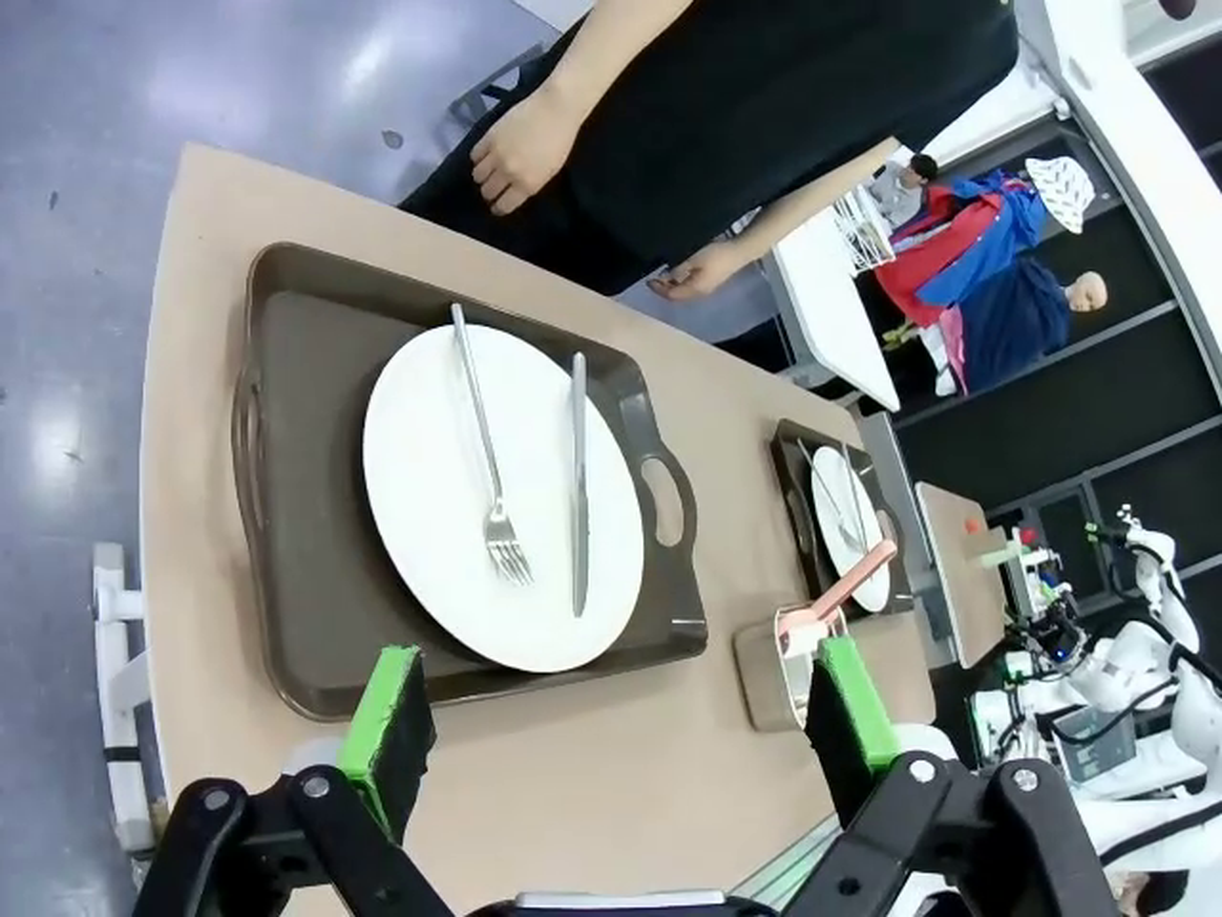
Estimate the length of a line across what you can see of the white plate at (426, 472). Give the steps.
Real size ~ 25.4 cm
Edges: (421, 335), (584, 663)
Apparent size = sqrt((584 - 421)**2 + (663 - 335)**2) = 366 px
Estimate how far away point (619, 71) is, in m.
0.600
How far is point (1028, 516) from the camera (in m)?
4.020
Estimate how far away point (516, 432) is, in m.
0.515
